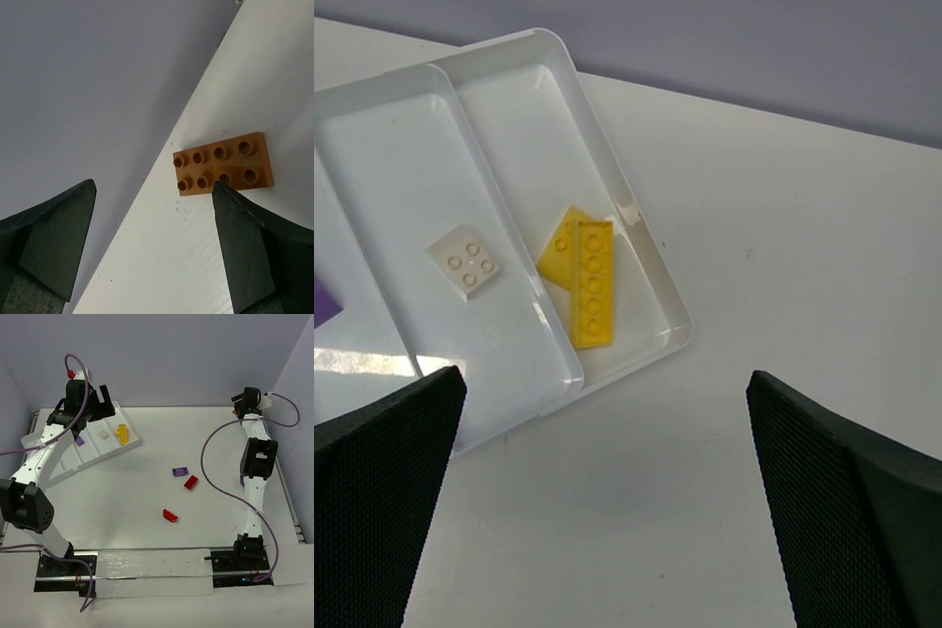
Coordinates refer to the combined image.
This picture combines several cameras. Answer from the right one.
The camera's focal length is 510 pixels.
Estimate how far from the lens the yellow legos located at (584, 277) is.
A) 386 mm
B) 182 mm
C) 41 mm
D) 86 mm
A)
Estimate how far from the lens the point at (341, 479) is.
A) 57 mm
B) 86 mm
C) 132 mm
B)
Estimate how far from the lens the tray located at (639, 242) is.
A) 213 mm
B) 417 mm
B)
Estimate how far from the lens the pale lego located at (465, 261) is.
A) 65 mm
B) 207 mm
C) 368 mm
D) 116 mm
C)
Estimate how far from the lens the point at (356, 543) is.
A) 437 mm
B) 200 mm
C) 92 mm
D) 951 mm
C)
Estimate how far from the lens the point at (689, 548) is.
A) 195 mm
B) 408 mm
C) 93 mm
B)
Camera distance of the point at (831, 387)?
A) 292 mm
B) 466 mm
B)
